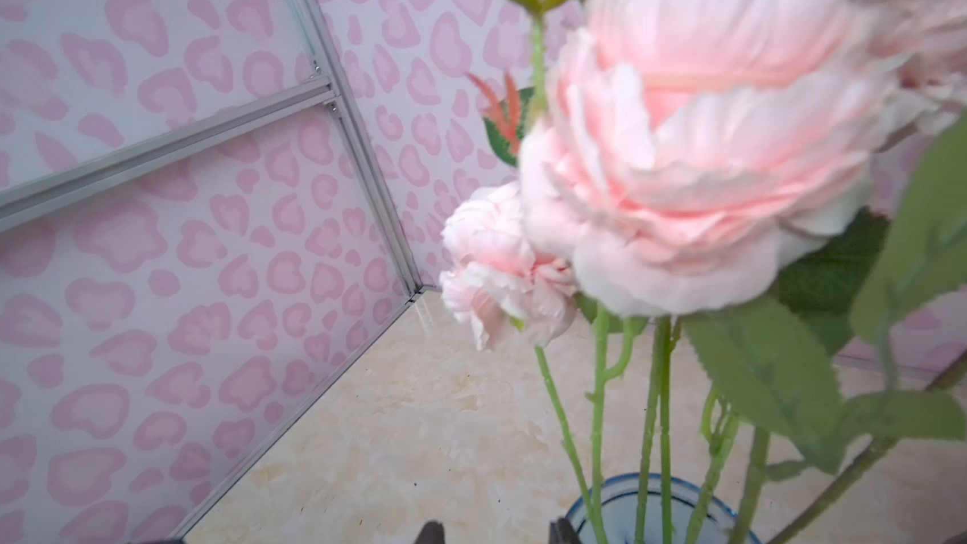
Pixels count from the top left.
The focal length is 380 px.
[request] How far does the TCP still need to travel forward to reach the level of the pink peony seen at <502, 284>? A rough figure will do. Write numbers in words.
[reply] Seventy millimetres.
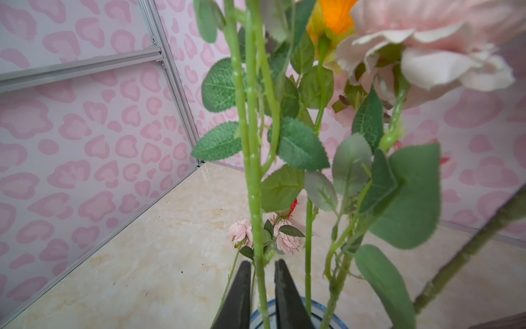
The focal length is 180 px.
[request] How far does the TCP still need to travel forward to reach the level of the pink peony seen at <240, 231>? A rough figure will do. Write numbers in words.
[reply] Two hundred fifty-four millimetres.
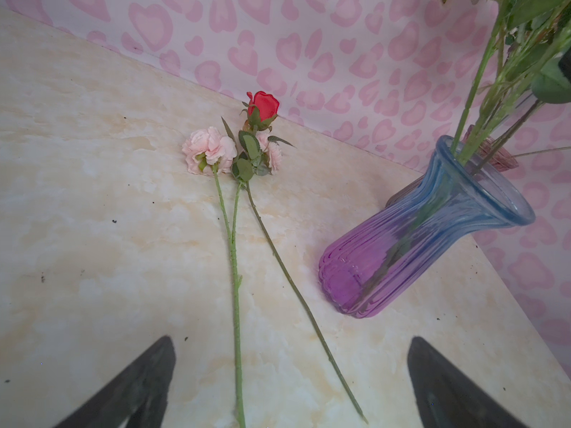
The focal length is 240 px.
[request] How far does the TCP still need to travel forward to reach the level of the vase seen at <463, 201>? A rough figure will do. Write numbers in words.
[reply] One hundred sixteen millimetres.
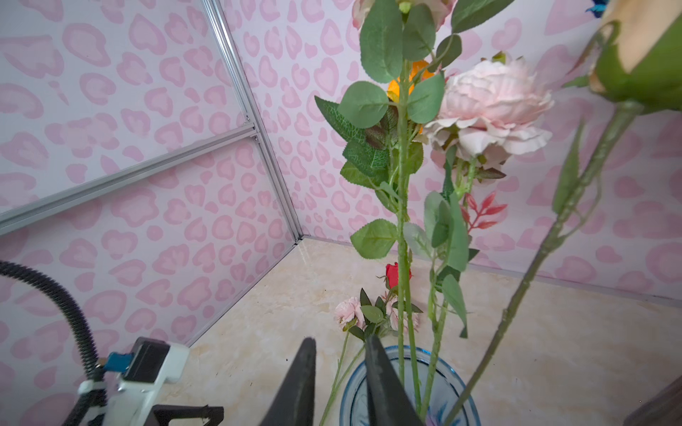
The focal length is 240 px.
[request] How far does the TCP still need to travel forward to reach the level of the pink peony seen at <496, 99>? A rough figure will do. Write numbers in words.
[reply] Eighty-nine millimetres.
